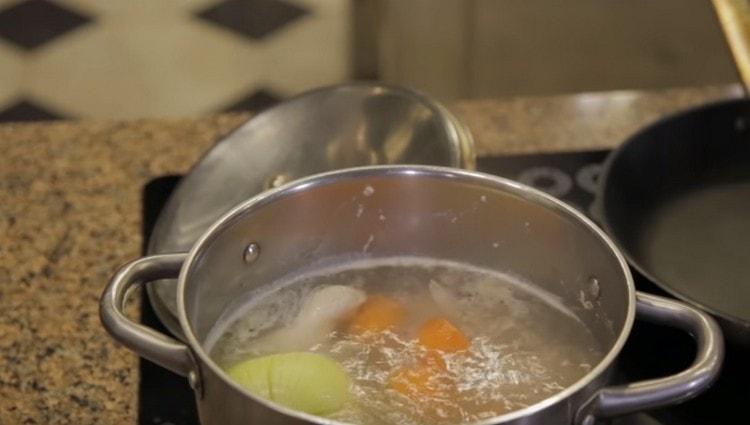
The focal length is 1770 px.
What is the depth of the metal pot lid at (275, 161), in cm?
137.9
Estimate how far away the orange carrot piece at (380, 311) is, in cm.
108.0
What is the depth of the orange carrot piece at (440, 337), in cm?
105.7
